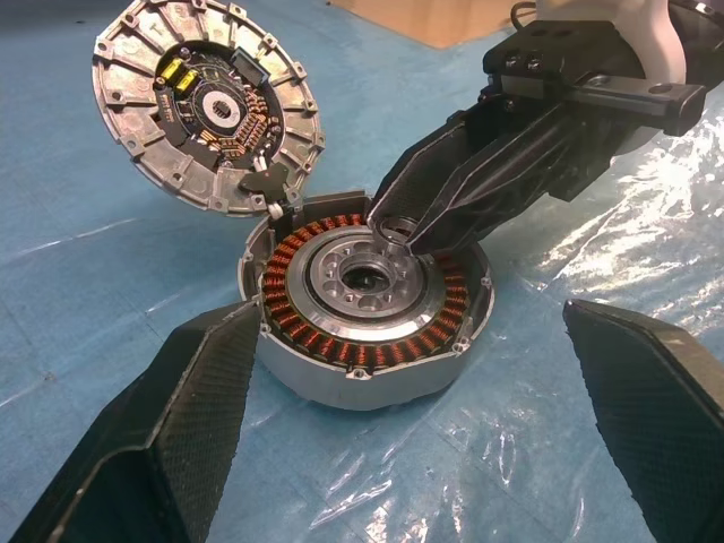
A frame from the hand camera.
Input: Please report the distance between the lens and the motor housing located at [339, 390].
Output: From the lens, the motor housing located at [339, 390] is about 14.1 cm away.
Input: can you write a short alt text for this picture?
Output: a robot gripper reaches into an opened motor with copper windings on a blue surface.
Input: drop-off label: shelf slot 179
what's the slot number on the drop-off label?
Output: slot 179
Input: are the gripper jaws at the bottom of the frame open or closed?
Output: they're open, with a wide gap between them.
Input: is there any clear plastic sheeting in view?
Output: yes, on the right side
